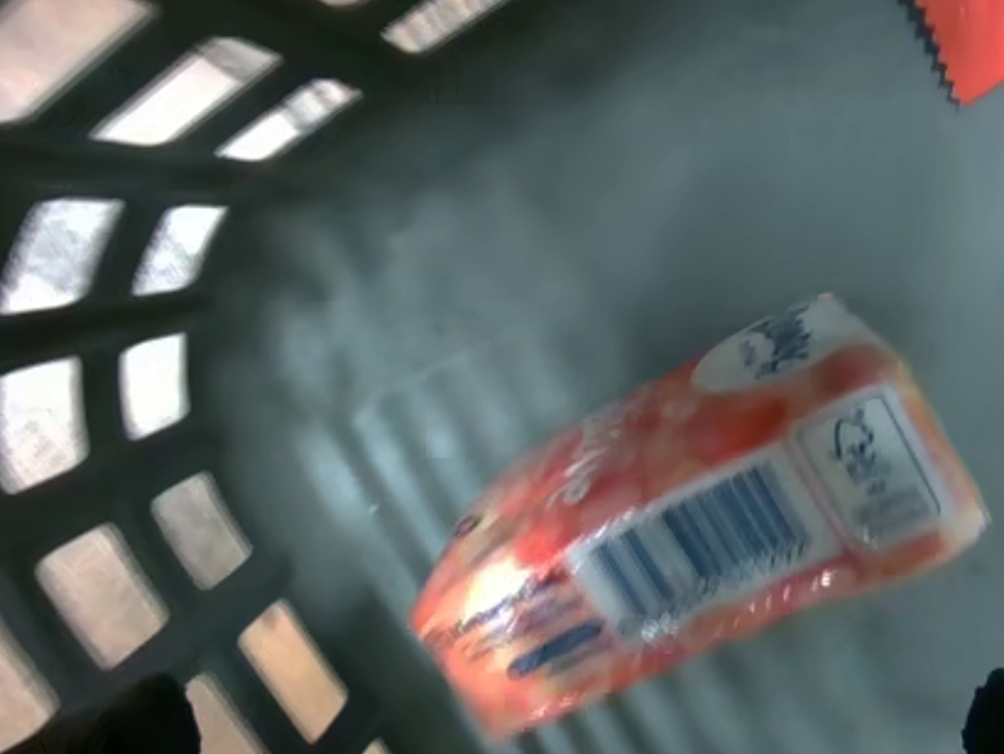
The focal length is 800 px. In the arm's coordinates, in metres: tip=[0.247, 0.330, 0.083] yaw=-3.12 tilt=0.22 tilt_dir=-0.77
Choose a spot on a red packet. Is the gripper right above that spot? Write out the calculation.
Red packet: pixel (1000, 25)
Where the gripper would land: (592, 652)
Error right in the picture: about 0.054 m
Error up in the picture: about 0.084 m
Picture right, in the arm's axes = (cos(yaw), sin(yaw)) = (cos(-3.12), sin(-3.12)) = (-1.000, -0.022)
Picture up, in the arm's axes = (-sin(yaw), cos(yaw)) = (0.022, -1.000)
Move = error right * picture right + error up * picture up = 0.054 * (-1.000, -0.022) + 0.084 * (0.022, -1.000) = (-0.052, -0.085) m
New position = tip + move = (0.247, 0.330) + (-0.052, -0.085) = (0.195, 0.245) m
Distance to move = sqrt((-0.052)^2 + (-0.085)^2) = 0.100 m
Lined up (within 0.02 m)? 0.100 >= 0.02, so no
